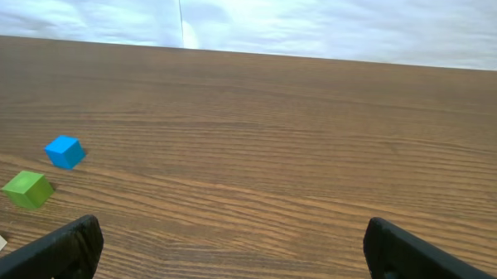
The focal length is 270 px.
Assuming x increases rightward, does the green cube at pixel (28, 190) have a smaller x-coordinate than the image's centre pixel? Yes.
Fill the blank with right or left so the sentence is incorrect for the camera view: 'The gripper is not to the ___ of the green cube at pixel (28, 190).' Right.
